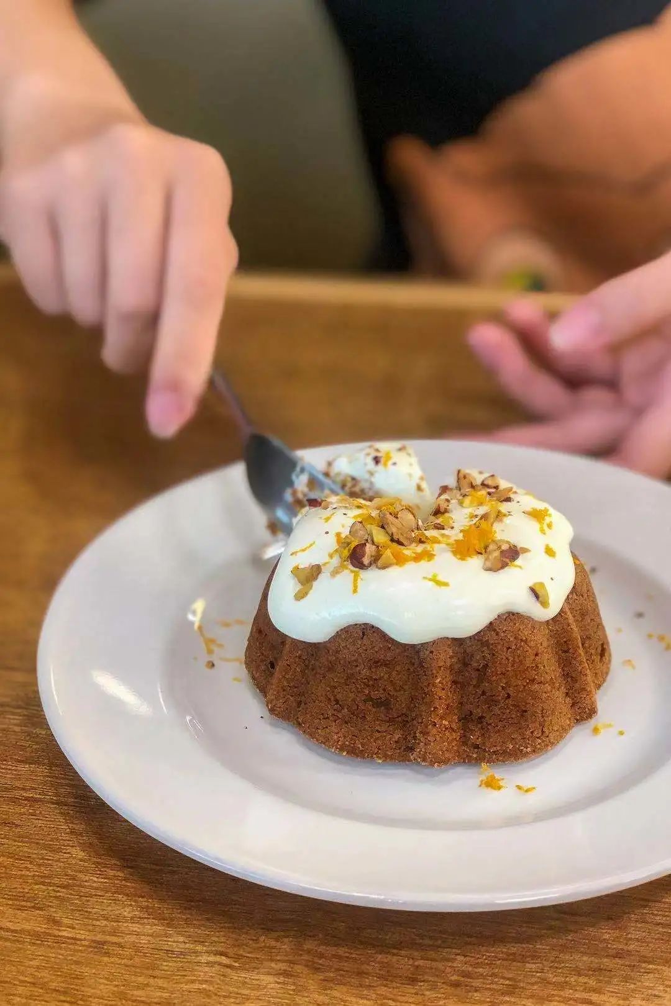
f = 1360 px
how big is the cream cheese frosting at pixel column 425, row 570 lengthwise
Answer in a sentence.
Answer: It measures roughly 0.081 m.
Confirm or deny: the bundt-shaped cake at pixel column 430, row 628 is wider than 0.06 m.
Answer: Yep.
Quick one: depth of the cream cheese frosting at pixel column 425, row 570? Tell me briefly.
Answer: About 0.364 m from the camera.
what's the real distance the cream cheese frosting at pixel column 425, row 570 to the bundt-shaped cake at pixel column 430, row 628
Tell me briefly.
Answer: approx 0.015 m
